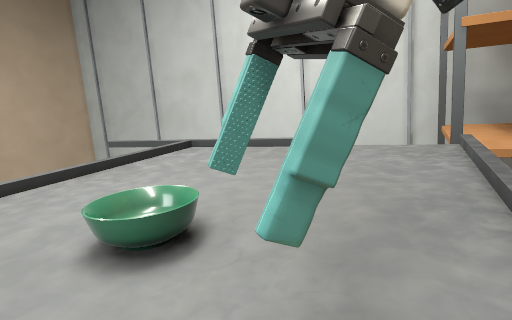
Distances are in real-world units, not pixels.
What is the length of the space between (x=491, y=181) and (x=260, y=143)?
795 mm

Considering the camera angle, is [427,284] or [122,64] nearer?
[427,284]

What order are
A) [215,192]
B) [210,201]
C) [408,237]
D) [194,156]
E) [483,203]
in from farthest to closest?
[194,156]
[215,192]
[210,201]
[483,203]
[408,237]

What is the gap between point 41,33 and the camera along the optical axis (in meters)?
3.63

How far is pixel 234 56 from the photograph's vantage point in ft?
10.32

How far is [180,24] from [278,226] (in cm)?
355.0

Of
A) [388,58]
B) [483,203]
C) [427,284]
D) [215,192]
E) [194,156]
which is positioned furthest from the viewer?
[194,156]

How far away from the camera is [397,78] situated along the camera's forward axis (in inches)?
101.80

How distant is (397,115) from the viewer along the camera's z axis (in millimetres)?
2637

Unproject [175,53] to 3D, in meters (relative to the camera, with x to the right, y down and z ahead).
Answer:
(-0.834, -1.103, 3.426)

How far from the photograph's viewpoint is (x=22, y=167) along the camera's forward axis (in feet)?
11.38

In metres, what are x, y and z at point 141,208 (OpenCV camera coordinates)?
(-0.176, 0.075, 0.509)

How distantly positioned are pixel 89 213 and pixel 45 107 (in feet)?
12.88

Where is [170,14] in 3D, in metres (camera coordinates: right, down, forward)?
(-0.869, -1.478, 3.361)

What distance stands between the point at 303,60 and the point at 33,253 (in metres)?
2.72

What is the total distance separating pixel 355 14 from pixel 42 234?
1.778 feet

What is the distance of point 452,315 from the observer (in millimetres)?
259

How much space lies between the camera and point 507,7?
2.22 meters

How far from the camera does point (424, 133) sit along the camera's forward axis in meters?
2.58

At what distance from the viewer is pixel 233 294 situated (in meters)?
0.31

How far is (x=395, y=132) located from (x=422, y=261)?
2.53 m

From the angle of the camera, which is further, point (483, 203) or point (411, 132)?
point (411, 132)

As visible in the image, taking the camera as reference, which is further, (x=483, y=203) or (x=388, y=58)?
(x=483, y=203)
